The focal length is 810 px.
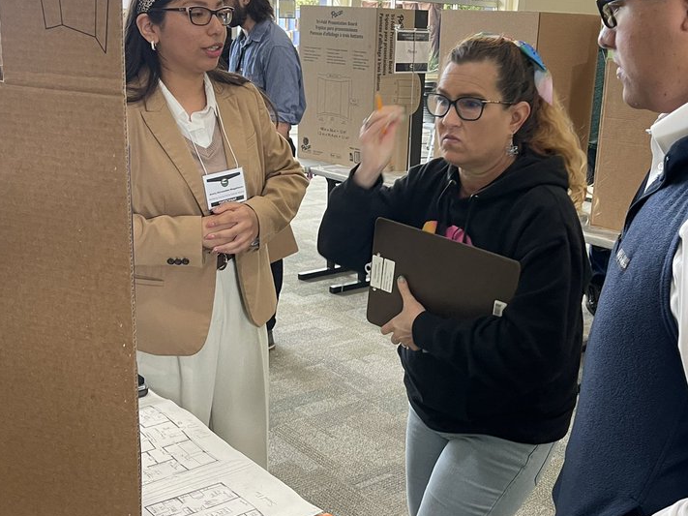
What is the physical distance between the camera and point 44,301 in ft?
1.89

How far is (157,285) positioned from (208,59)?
0.51 metres

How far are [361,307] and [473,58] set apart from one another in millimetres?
2844

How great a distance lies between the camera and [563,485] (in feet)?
3.22

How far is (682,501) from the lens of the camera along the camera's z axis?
761mm

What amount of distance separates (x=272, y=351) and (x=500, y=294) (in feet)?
8.17

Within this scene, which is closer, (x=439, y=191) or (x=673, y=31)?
(x=673, y=31)

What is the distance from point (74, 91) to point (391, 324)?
0.98m

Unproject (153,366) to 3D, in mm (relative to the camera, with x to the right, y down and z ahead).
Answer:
(-407, 232, 1769)

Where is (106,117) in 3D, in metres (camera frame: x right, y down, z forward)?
(-0.15, -0.09, 0.52)

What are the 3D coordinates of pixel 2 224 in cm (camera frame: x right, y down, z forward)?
(-23, -2, 57)

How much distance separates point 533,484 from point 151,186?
99 cm

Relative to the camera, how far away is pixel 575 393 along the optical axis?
1369 mm

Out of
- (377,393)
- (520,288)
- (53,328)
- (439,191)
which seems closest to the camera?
(53,328)

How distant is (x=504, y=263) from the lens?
1.23 meters

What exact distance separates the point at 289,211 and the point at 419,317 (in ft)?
2.08

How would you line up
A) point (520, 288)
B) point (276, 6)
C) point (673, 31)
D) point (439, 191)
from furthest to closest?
point (276, 6) → point (439, 191) → point (520, 288) → point (673, 31)

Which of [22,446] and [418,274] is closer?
[22,446]

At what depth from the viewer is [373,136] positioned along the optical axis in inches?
62.9

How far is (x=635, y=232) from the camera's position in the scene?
0.88m

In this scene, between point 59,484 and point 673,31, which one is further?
point 673,31

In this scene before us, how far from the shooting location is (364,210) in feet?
5.44

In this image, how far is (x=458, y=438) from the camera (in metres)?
1.39
